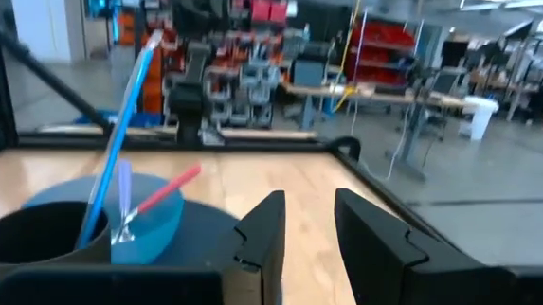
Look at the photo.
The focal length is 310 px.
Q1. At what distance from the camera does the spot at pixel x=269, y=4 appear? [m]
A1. That's 2.182m.

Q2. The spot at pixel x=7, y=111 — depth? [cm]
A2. Depth: 60.5cm.

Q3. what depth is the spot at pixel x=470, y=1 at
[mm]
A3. Depth: 4834mm.

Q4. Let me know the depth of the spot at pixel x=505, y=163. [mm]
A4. Around 3542mm.

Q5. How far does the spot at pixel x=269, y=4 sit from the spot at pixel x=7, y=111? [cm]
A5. It's about 192.5cm.

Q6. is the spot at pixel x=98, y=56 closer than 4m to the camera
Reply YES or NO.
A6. NO

